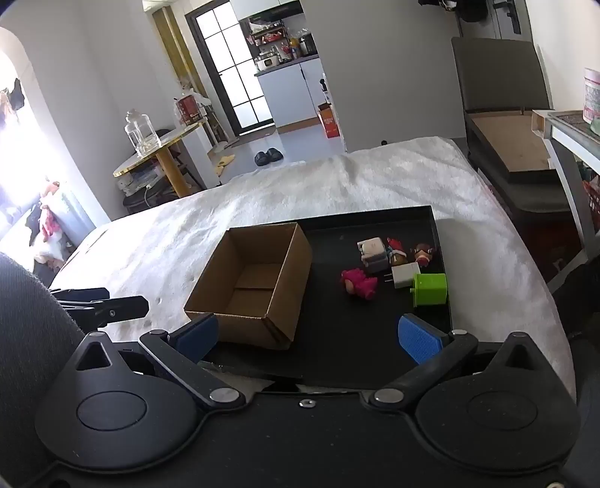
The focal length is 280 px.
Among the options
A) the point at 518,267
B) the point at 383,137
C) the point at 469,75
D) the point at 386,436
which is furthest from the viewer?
the point at 383,137

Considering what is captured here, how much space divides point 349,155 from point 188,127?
0.74 meters

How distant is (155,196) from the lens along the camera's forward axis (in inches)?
59.34

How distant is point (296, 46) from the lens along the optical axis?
238.7 cm

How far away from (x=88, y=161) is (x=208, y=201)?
1210mm

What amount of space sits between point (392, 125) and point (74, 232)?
2639mm

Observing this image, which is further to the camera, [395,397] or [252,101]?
[252,101]

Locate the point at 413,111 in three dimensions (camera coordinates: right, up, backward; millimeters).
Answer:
(645, 822, -1491)

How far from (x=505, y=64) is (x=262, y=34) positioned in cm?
271.0

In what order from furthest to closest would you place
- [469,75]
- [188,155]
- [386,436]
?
1. [188,155]
2. [469,75]
3. [386,436]

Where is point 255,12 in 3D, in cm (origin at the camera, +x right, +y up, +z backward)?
(-52.0, 231.1, -202.2)

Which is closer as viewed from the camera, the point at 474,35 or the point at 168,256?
the point at 168,256

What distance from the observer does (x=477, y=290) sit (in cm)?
35.4

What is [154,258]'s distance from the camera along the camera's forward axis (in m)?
0.74

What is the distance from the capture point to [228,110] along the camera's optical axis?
3.10 metres

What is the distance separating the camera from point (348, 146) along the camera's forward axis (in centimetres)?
171.0

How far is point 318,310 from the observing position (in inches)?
16.95

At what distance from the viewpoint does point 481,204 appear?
18.98 inches

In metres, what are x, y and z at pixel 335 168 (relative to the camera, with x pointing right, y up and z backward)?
(0.080, 0.227, -0.805)

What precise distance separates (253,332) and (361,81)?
155.7cm

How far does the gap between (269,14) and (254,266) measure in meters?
2.82

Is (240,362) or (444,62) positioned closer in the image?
(240,362)

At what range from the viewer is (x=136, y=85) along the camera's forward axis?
1451 mm
